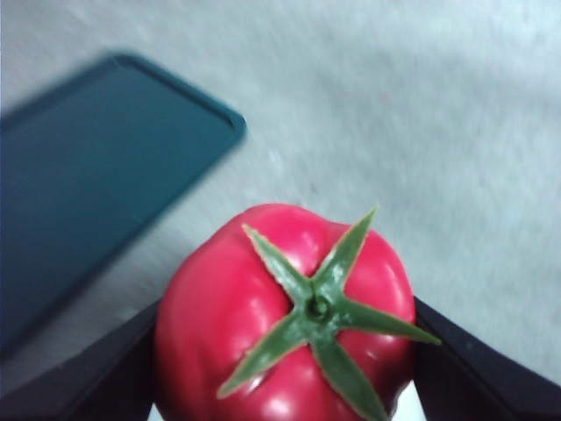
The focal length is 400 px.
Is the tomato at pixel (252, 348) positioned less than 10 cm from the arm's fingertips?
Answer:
yes
